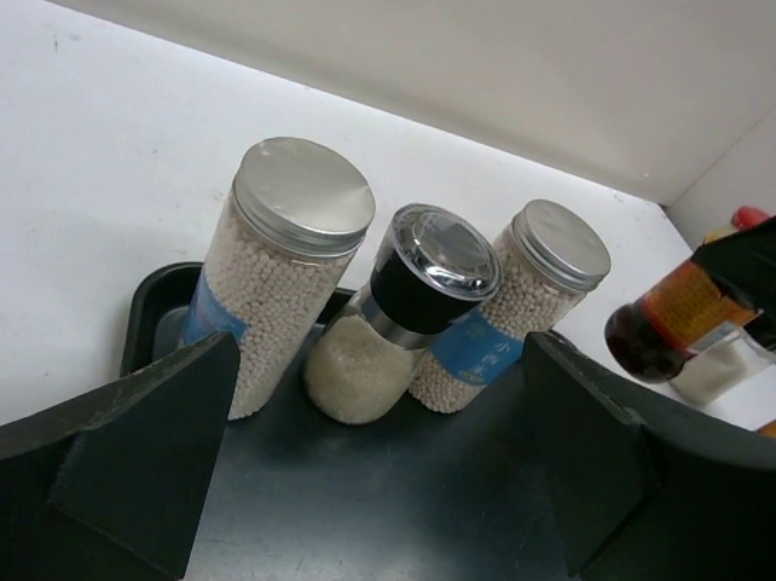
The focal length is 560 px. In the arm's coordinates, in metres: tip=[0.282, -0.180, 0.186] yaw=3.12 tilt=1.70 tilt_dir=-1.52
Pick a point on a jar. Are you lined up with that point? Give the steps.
Jar: at (299, 204)
Going straight down, the gripper lands at: (209, 569)
Error right in the picture ≈ -0.024 m (as if seen from straight overhead; perspective puts the point's pixel right of the landing spot)
Error up in the picture ≈ 0.080 m
Picture right, in the arm's axes = (cos(yaw), sin(yaw)) = (cos(3.12), sin(3.12)) = (-1.000, 0.022)
Picture up, in the arm's axes = (-sin(yaw), cos(yaw)) = (-0.022, -1.000)
Move = error right × picture right + error up × picture up = -0.024 × (-1.000, 0.022) + 0.080 × (-0.022, -1.000) = (0.022, -0.081) m
Target = tip + move = (0.282, -0.180) + (0.022, -0.081) = (0.304, -0.261) m
Distance to move = √(0.022² + (-0.081)²) = 0.084 m
Lined up (within 0.02 m)? 0.084 ≥ 0.02, so no
